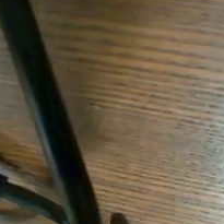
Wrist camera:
Depth reading at the spot at (110, 53)? (Unit: centimetres)
9.3 centimeters
When you look at this photo, can you tell me which of the two, the spot at (204, 221) or the spot at (212, 115), is positioned farther away from the camera that took it?
the spot at (204, 221)
Where along the depth axis is the spot at (131, 10), counting from the camera? (Unit: centimetres)
8.6 centimeters
The spot at (41, 154) and the spot at (50, 93): which is further from the camera?
the spot at (41, 154)
Depth reading at the spot at (71, 96)? (Unit: centimetres)
10.3 centimeters
Give an estimate of the distance between the spot at (50, 93) and the spot at (110, 53). (Unit: centimetres)
3.0 centimeters
The spot at (41, 154) from the spot at (212, 115), distance? (Unit: centimetres)
5.7 centimeters
